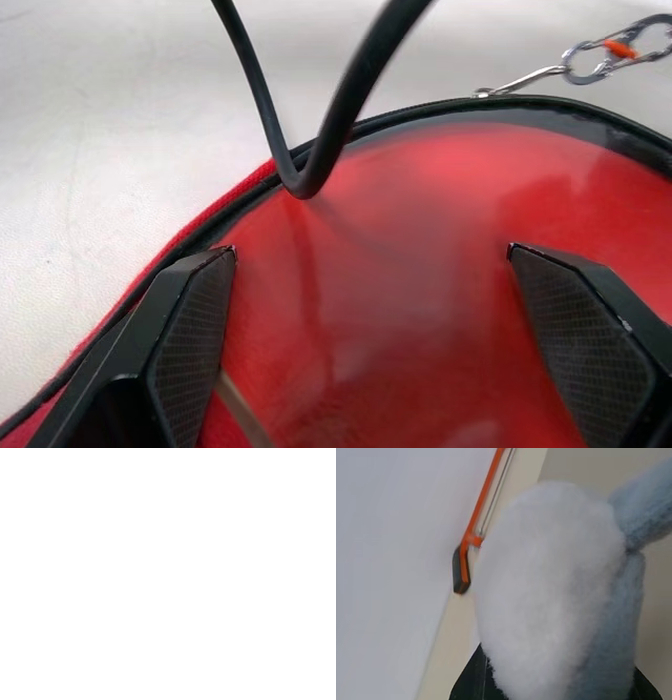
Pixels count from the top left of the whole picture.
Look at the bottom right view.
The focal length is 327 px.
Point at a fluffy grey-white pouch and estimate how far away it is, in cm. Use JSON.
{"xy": [564, 618], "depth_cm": 5.9}
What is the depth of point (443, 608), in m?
0.605
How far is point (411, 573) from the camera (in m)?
0.572
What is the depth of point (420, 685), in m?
0.618
